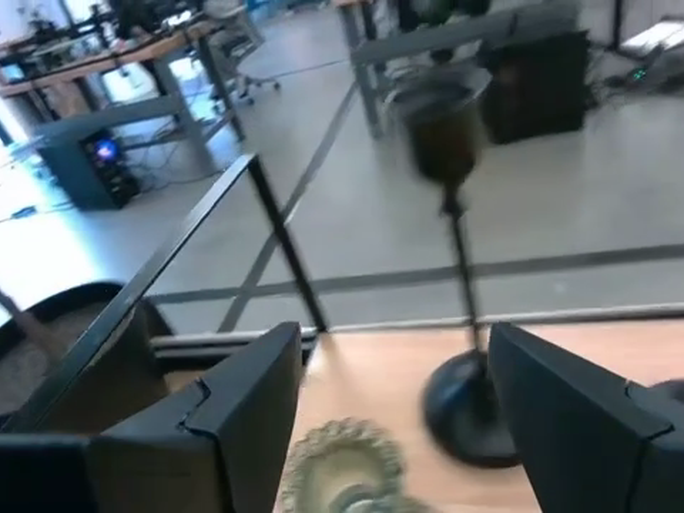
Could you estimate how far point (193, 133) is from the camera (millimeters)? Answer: 3288 millimeters
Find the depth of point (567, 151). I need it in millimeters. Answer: 2182 millimeters
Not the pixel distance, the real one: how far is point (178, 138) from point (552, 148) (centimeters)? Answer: 247.9 centimeters
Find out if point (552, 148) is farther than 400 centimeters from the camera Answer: no
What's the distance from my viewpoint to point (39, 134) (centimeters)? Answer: 330.9 centimeters
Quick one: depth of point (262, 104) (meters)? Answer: 4.230 meters
